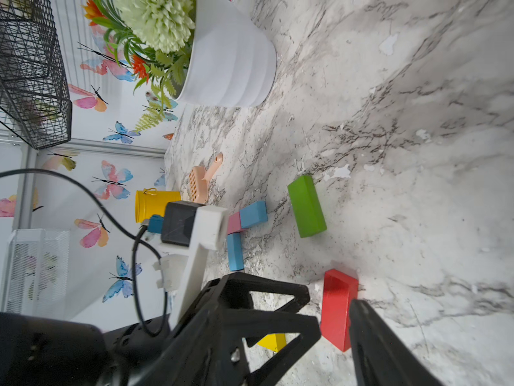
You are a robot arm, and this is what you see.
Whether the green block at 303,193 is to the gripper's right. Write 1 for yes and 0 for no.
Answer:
1
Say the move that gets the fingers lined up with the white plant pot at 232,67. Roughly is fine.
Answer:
Left: 6 cm, then up: 10 cm
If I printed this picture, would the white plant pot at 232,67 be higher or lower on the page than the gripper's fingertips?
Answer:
Higher
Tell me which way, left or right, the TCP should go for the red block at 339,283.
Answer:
Right
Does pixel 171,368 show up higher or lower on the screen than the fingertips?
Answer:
Lower
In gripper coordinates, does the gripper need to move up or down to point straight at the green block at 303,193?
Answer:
Down
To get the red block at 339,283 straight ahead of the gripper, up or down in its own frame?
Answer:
Down
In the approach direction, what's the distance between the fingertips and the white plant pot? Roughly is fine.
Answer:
22 cm
